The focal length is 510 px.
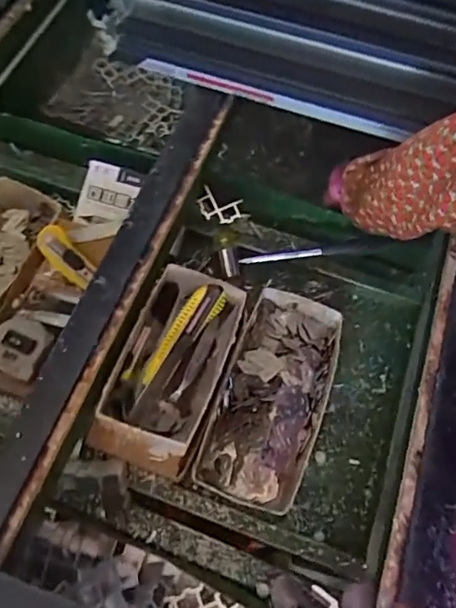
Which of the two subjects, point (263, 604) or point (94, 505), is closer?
point (263, 604)

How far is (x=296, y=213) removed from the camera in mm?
679

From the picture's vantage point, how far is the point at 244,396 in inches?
24.23

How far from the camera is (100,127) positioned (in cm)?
81.2

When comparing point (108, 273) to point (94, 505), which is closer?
point (108, 273)

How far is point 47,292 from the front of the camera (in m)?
0.599

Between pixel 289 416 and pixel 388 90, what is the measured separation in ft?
1.267

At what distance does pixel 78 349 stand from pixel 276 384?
246 millimetres

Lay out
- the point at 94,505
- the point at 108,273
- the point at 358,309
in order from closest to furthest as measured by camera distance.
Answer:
the point at 108,273 → the point at 94,505 → the point at 358,309

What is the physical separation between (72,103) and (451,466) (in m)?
0.752

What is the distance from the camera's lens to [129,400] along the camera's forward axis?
21.47 inches

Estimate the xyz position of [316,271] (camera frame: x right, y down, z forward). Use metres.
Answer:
(0.117, -0.043, 0.666)

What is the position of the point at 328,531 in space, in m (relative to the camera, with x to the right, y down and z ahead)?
(0.111, 0.249, 0.560)

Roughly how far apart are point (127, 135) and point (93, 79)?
5.93 inches

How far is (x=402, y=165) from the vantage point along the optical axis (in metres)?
0.454

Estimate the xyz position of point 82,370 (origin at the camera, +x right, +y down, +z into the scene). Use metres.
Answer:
(-0.132, 0.060, 0.463)

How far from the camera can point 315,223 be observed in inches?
26.61

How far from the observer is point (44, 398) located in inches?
17.58

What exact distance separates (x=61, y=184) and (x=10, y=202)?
0.248ft

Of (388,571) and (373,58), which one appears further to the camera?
(373,58)

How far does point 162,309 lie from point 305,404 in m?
0.206

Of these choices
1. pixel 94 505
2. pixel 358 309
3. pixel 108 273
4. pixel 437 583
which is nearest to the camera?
pixel 437 583

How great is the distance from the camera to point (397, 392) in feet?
2.047
